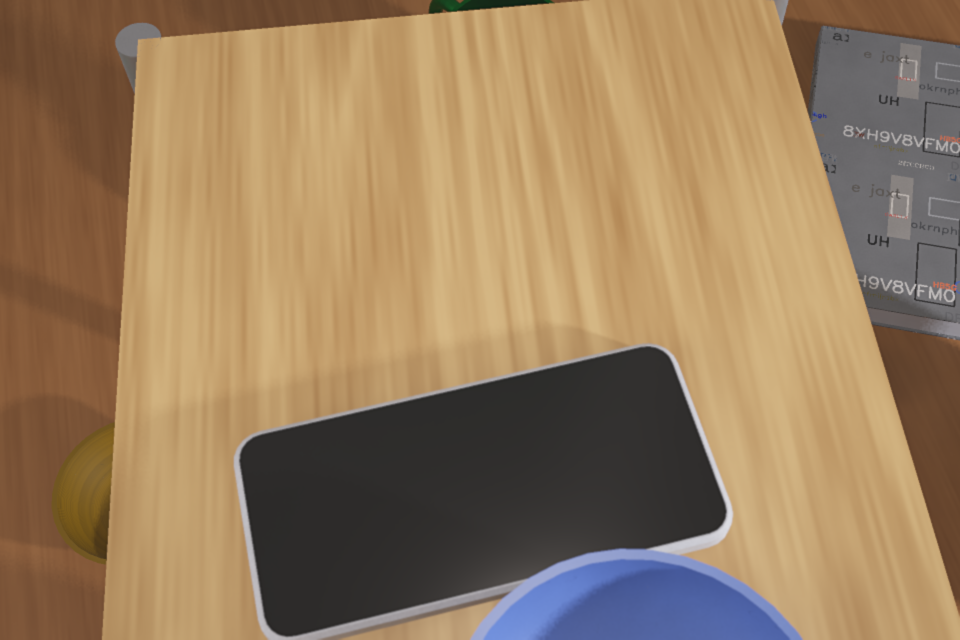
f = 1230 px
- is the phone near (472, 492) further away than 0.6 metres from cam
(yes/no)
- no
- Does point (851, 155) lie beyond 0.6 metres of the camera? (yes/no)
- yes
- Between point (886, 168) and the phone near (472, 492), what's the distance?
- approximately 0.532 metres
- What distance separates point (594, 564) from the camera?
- approximately 0.351 metres
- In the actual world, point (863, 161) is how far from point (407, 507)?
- approximately 0.543 metres
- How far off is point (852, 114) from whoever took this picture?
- approximately 0.841 metres
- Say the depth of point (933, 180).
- approximately 0.811 metres
